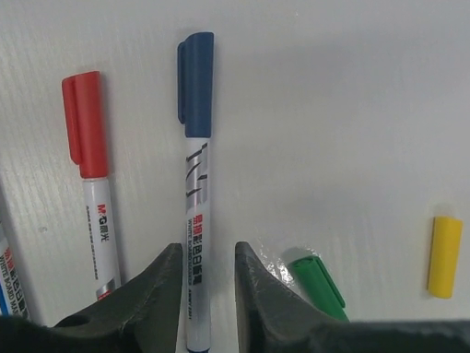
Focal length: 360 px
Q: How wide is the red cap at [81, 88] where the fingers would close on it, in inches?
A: 0.5in
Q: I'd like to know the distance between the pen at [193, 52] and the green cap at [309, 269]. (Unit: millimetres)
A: 105mm
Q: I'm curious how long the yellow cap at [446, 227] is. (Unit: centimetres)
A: 4.2cm
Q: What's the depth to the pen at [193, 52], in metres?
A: 0.141m
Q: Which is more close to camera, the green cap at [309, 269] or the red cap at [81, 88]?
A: The red cap
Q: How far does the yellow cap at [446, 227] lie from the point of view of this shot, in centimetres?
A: 17.6cm
